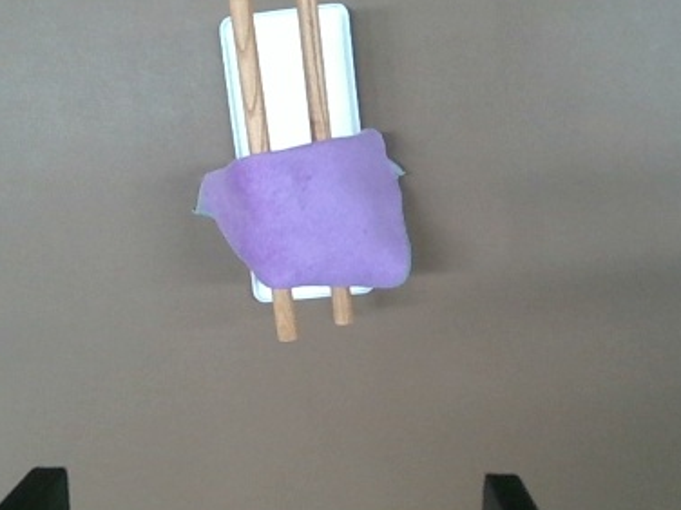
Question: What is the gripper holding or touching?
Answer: Nothing

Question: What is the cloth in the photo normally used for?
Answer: It is normally used for wiping or drying things.

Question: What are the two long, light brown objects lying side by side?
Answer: They are wooden rods.

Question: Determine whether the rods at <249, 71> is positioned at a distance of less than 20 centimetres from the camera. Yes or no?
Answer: No

